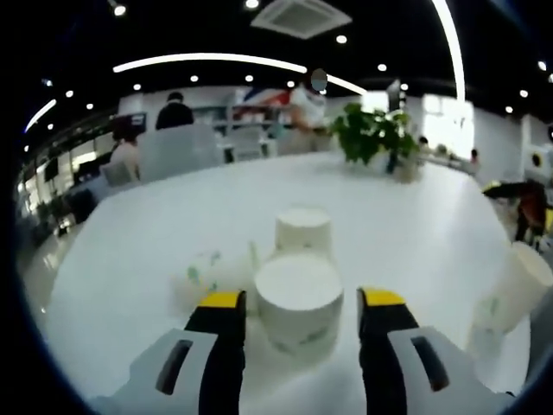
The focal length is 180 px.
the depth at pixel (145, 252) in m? 0.232 m
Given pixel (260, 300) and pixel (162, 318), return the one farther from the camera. pixel (162, 318)
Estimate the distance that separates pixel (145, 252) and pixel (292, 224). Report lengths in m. 0.271 m
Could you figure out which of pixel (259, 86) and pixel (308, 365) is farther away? pixel (259, 86)
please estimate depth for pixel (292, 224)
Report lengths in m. 0.158 m
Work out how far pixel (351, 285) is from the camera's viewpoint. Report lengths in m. 0.197 m
